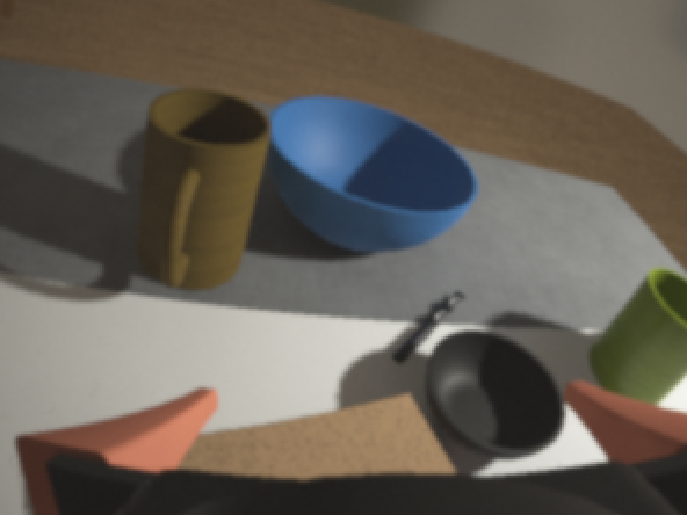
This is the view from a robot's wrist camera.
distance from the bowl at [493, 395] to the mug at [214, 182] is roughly 20.4 cm
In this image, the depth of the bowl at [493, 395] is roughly 29.0 cm.
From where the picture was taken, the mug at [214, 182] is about 24.6 cm away.
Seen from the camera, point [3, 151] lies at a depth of 32.7 cm.
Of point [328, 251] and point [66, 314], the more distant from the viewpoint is point [328, 251].
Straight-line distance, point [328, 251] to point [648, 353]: 23.9 cm.
